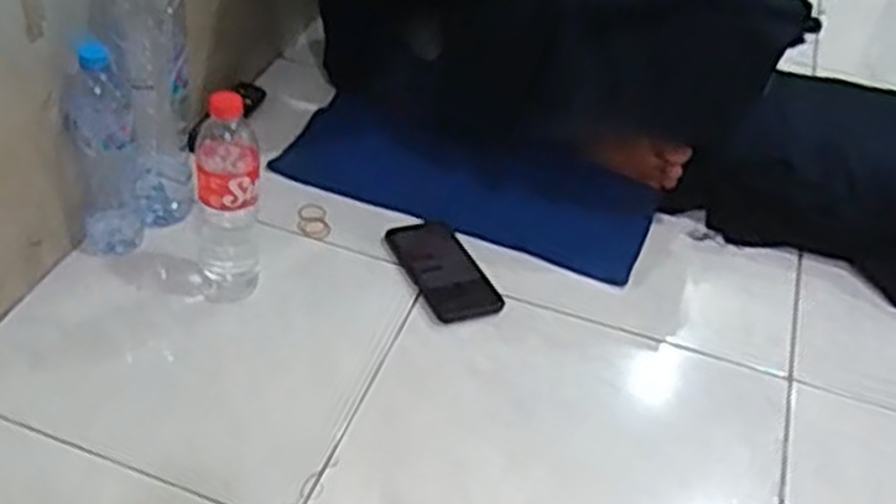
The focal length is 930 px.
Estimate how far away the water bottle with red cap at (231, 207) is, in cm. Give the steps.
Edges: (226, 89), (226, 301)
Physical span across the view ≈ 21.8 cm
Span in the image = 301 - 89 = 212 px
Depth = focal length × physical span / span in the image = 930 × 21.8 / 212 = 95.6 cm
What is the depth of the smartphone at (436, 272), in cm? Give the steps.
Edges: (407, 225), (477, 319)
Physical span across the view ≈ 13.7 cm
Span in the image = √((477 - 407)² + (319 - 225)²) = 117 px
Depth = focal length × physical span / span in the image = 930 × 13.7 / 117 = 108.9 cm
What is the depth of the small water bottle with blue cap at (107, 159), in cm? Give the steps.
Edges: (89, 36), (111, 256)
Physical span across the view ≈ 23.6 cm
Span in the image = √((111 - 89)² + (256 - 36)²) = 221 px
Depth = focal length × physical span / span in the image = 930 × 23.6 / 221 = 99.3 cm
